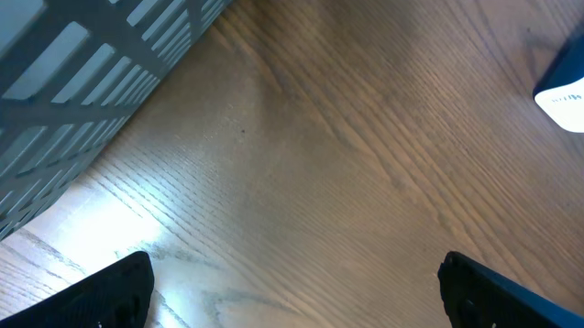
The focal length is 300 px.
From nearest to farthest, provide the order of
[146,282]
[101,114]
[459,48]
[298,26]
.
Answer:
[146,282]
[101,114]
[298,26]
[459,48]

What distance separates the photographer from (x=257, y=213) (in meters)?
0.312

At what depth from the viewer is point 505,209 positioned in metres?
0.388

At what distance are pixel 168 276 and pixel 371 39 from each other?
324mm

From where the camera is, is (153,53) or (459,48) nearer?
(153,53)

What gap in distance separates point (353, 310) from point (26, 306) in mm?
332

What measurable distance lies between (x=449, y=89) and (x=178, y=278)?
0.367 m

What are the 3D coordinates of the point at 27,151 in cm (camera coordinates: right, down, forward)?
(-11.3, -0.5, 12.6)

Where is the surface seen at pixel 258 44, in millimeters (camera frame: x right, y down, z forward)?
(-32, -117, 291)

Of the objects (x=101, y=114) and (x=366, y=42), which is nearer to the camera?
(x=101, y=114)

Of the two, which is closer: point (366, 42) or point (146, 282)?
point (146, 282)

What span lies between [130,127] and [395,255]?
1.051 ft

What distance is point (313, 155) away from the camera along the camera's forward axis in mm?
318

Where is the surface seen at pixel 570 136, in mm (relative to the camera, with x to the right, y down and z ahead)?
(379, -38, 398)

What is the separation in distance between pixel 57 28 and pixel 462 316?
13.9 cm

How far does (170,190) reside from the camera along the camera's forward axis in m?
0.290

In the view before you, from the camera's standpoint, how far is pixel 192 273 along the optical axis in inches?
12.00

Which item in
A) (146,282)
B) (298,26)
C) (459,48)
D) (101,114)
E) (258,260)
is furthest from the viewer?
(459,48)

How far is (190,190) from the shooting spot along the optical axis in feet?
0.964

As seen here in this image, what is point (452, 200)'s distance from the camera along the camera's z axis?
366 millimetres

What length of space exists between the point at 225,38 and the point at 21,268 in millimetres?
282

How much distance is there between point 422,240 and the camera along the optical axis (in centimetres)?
36.3

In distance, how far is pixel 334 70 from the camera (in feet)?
1.021
